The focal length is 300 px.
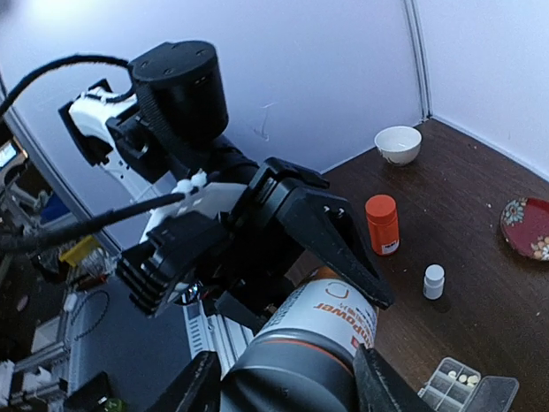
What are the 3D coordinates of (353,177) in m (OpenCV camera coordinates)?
(0.194, -0.071, 0.723)

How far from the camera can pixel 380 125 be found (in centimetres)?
83.2

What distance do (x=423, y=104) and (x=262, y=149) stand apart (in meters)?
0.535

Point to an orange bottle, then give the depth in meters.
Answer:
(382,225), 0.472 meters

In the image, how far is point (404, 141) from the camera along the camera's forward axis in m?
0.697

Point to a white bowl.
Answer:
[398,143]

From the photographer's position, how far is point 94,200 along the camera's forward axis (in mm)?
665

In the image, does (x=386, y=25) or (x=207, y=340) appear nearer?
(x=207, y=340)

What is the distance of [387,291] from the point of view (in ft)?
0.504

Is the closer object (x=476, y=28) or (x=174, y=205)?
(x=174, y=205)

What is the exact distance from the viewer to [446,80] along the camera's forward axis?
0.691 m

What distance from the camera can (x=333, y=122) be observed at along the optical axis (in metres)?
0.777

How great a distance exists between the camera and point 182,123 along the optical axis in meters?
0.184

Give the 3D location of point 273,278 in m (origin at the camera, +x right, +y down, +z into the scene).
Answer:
(-0.001, 0.044, 0.182)

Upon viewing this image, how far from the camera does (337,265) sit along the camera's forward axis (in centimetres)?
14.9

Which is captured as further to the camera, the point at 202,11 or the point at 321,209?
the point at 202,11

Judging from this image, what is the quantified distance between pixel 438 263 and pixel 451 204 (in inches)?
5.97

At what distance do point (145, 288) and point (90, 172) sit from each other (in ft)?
2.178

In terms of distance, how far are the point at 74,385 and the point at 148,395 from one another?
0.247 meters
